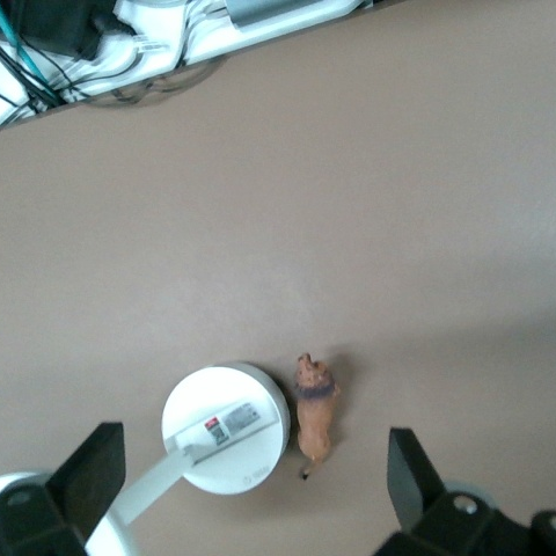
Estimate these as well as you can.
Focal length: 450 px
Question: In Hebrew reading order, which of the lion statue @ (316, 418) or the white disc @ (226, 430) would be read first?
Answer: the lion statue

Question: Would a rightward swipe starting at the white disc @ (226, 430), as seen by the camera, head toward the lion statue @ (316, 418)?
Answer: yes

